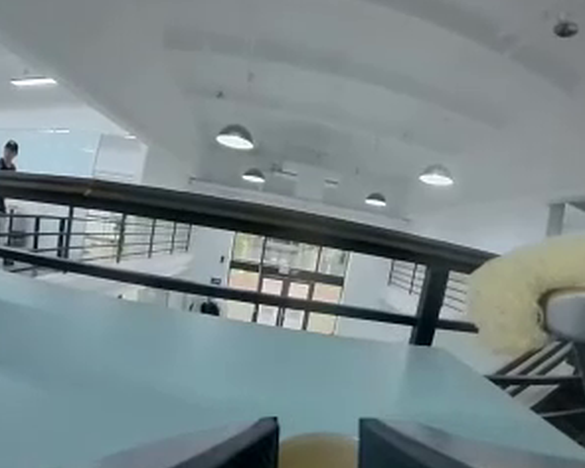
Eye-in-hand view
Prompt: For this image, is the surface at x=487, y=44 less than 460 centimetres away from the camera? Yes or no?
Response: yes

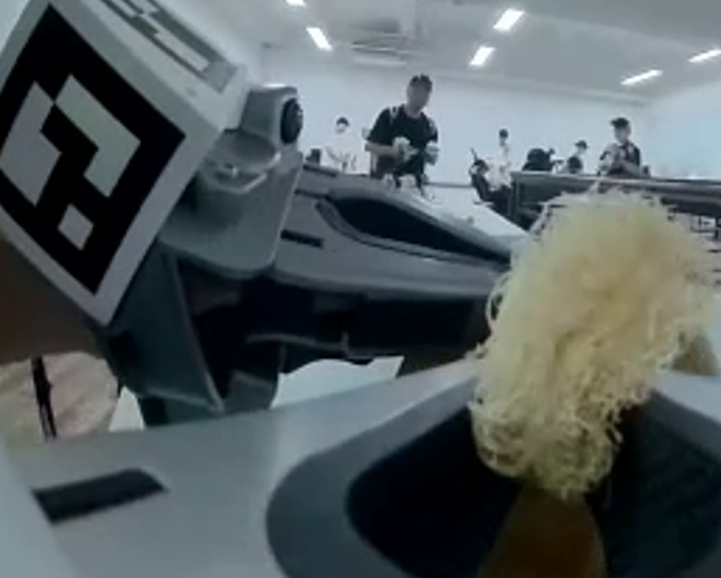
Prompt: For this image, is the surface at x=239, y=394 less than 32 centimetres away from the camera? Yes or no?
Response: yes

